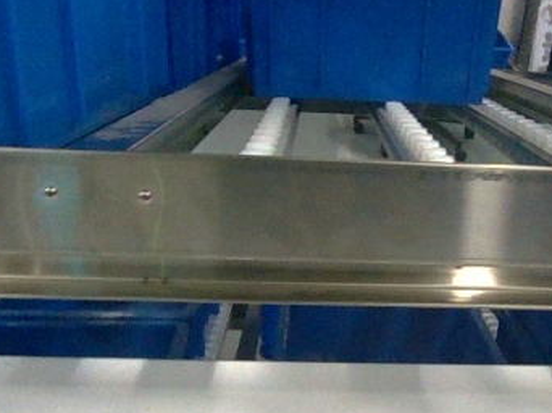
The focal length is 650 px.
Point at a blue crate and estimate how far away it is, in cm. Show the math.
Pixel: (322, 44)
Edges: (246, 24), (494, 36)
Size in pixels = √((494 − 246)² + (36 − 24)²) = 248 px
Real size ≈ 33.0 cm
Depth = focal length × real size / size in pixels = 650 × 33.0 / 248 = 86.5 cm
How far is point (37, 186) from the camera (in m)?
0.385
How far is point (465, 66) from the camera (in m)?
0.876
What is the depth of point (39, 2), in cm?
42.6
